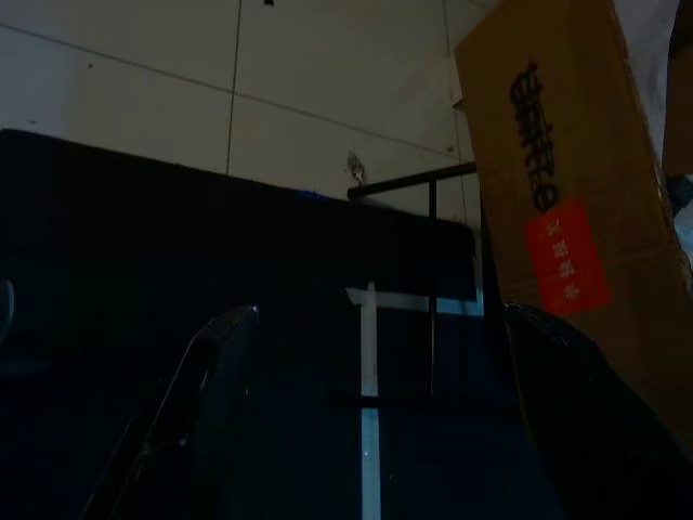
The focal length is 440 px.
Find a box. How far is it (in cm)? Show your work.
Position in the image: (563, 194)
Edge pixels: (494, 255), (669, 206)
Size in pixels = sqrt((669 - 494)^2 + (255 - 206)^2) = 182 px
Actual size: about 18.1 cm
Distance = focal length * actual size / size in pixels = 440 * 18.1 / 182 = 43.8 cm
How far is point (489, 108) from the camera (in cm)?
50.4
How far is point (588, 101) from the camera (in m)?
0.392
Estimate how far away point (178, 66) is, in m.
0.896
